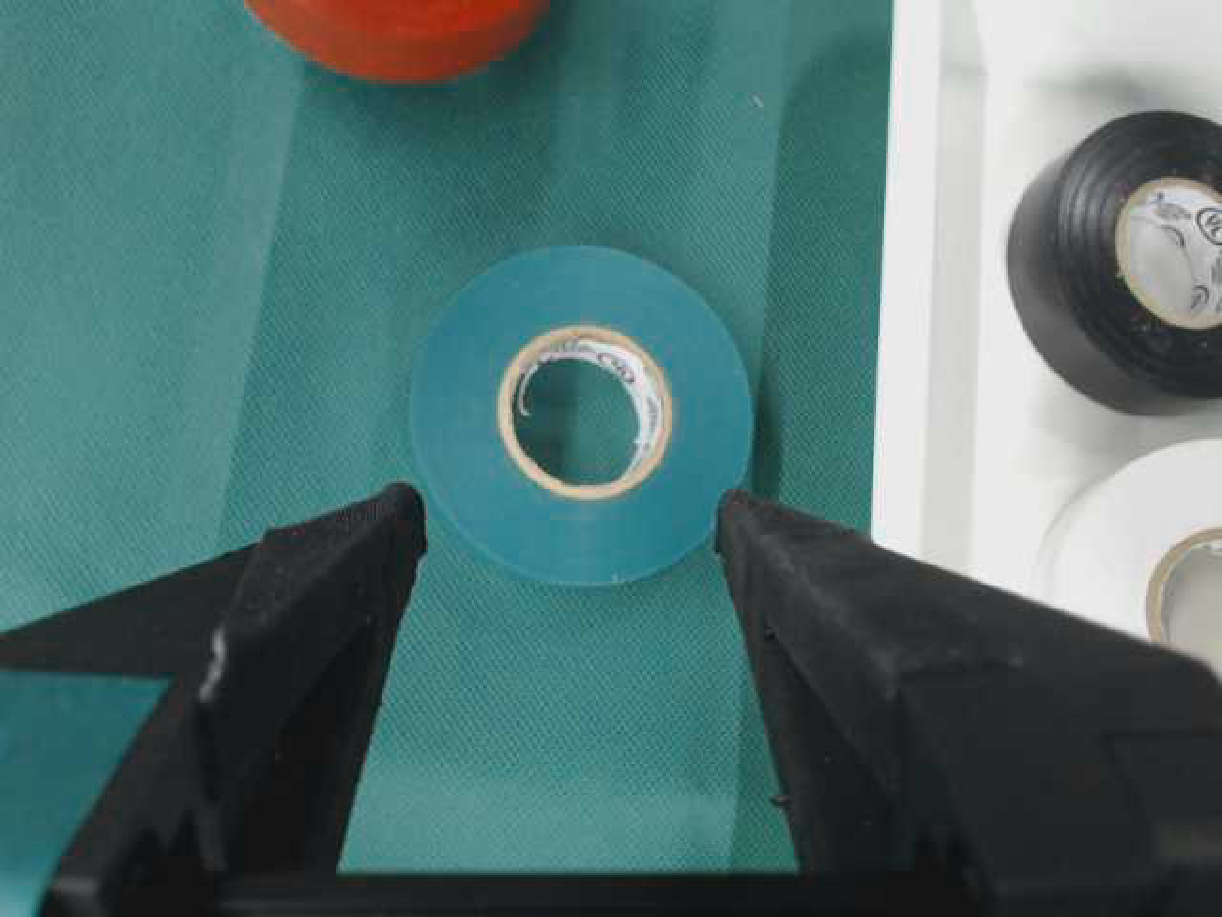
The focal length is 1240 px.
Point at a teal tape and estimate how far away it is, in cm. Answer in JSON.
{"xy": [566, 539], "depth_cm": 25.1}
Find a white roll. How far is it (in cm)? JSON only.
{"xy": [1131, 558], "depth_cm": 26.3}
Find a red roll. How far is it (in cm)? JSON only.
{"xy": [371, 39], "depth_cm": 24.3}
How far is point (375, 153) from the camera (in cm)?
27.4
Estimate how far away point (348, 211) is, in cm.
27.1
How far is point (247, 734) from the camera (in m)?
0.09
